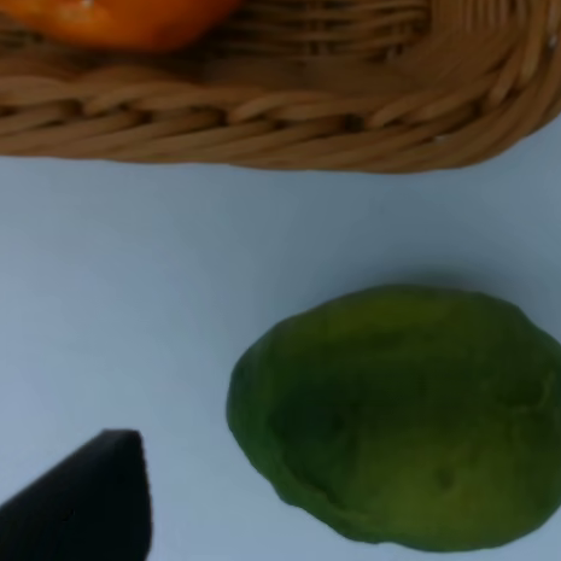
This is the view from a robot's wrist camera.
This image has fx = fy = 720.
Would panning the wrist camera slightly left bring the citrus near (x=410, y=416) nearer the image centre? no
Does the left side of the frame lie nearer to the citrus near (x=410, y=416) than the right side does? no
